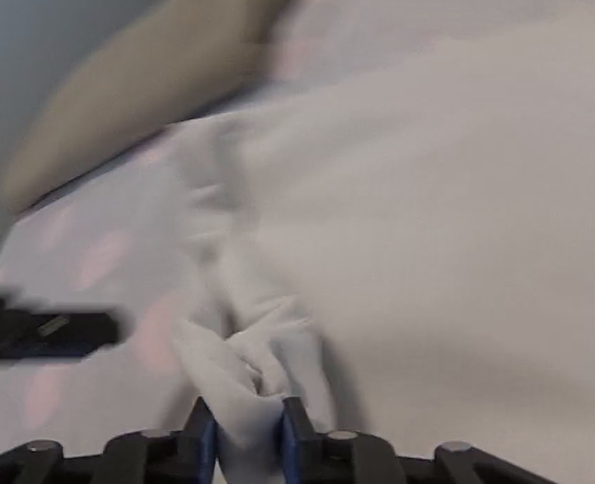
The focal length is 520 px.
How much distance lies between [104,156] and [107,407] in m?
0.374

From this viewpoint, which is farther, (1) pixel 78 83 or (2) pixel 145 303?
(1) pixel 78 83

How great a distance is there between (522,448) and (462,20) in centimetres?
35.2

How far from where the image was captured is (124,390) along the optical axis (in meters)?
0.373

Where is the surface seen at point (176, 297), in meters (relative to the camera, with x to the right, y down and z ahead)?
(-0.095, 0.043, 0.399)

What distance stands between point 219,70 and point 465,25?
0.246 m

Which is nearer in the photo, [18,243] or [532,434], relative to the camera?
[532,434]

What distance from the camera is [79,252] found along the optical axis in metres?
0.551

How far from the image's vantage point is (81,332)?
0.212m

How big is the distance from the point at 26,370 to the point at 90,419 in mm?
160

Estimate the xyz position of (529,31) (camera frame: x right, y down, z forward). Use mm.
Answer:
(153, -139, 298)

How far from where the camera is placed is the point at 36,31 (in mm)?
1533

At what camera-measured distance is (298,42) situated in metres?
0.534

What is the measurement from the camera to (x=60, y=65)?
1.609 metres

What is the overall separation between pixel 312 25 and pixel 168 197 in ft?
0.816

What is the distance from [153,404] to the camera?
343 mm

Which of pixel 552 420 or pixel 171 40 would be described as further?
pixel 171 40

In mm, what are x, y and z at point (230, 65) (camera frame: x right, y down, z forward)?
(-64, -178, 500)

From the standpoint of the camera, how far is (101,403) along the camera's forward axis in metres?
0.380

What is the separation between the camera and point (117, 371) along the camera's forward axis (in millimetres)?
391

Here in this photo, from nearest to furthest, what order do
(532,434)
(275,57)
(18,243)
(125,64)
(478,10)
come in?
1. (532,434)
2. (478,10)
3. (275,57)
4. (125,64)
5. (18,243)

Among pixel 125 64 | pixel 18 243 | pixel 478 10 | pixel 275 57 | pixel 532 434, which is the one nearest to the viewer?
pixel 532 434

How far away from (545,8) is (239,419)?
395 mm
